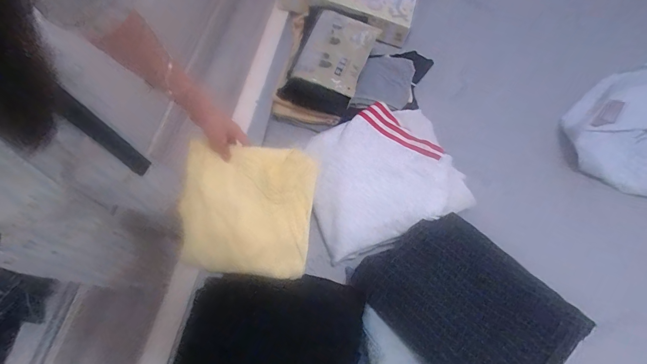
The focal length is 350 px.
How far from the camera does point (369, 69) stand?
2.969 feet

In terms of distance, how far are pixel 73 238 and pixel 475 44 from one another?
1272 millimetres

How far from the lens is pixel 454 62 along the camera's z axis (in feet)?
3.883

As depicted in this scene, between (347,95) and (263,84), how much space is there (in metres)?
0.219

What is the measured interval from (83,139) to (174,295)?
330mm

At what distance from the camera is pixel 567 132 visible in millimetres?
834

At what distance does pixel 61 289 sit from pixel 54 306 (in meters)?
0.050

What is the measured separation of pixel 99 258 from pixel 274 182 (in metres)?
0.377

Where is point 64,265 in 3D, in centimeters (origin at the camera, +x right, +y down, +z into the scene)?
(-44.7, 14.5, 59.6)

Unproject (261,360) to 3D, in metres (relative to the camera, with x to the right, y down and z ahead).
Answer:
(-0.111, 0.318, 0.614)

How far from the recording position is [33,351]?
1.043 m

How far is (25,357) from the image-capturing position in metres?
1.022

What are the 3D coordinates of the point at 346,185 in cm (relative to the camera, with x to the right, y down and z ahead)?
(4.9, 0.8, 73.0)

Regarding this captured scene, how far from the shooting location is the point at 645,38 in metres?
1.043

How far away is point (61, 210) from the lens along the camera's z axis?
564 millimetres

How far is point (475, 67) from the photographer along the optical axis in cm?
122.3

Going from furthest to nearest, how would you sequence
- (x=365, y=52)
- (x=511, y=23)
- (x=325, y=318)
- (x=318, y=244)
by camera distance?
1. (x=511, y=23)
2. (x=365, y=52)
3. (x=318, y=244)
4. (x=325, y=318)

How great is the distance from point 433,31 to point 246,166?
87.1 centimetres

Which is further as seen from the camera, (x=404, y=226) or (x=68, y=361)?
(x=68, y=361)

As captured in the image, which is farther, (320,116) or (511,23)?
(511,23)

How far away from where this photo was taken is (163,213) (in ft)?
2.449

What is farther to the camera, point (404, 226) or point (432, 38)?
point (432, 38)

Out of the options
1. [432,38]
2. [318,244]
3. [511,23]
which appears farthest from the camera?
[432,38]
